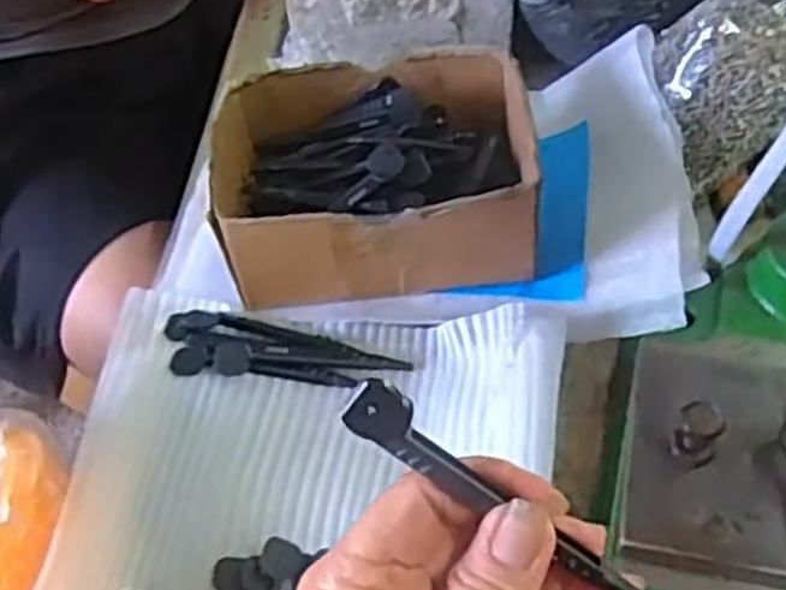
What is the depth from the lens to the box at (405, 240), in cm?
52.9
